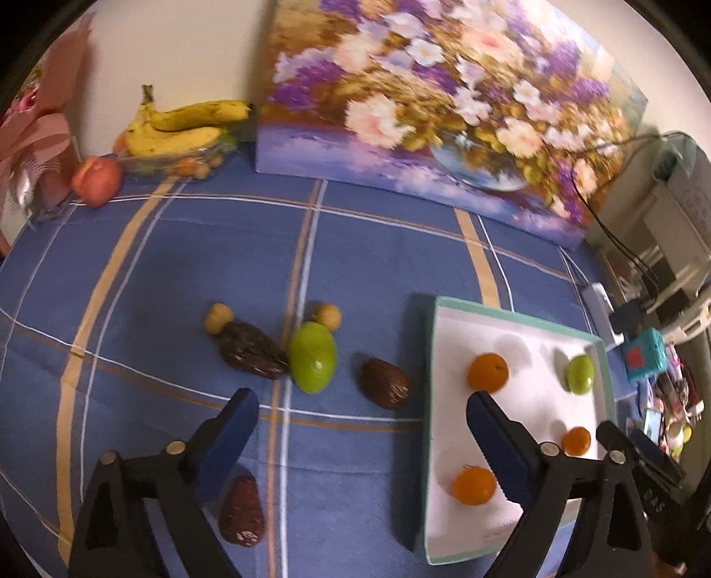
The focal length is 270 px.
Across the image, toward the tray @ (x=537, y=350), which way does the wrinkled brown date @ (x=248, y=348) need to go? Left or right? Right
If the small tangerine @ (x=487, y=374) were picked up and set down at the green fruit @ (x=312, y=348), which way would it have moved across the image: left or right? Left
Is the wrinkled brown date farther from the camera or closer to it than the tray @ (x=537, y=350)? Closer
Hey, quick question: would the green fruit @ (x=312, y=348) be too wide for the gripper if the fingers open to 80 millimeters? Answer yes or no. No
